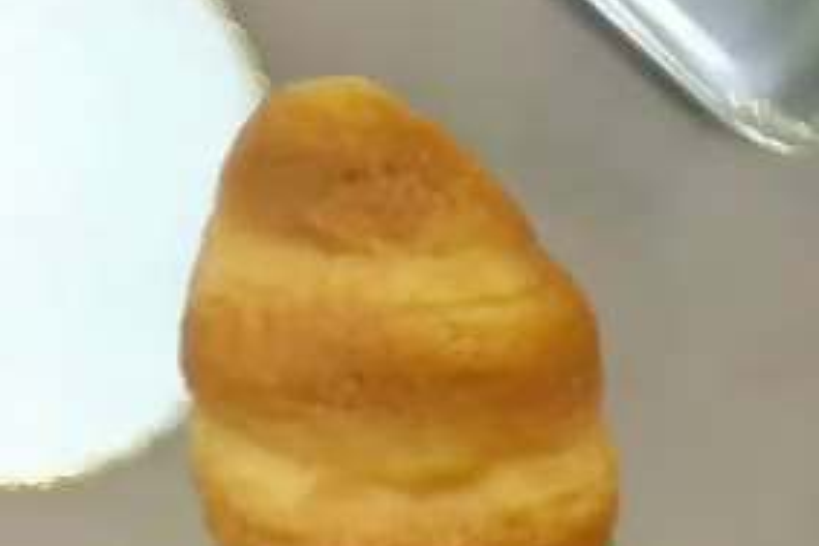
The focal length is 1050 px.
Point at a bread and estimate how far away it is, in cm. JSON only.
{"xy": [393, 361], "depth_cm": 10.0}
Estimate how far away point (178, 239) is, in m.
0.375
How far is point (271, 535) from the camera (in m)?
0.101
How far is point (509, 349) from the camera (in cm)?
10.1
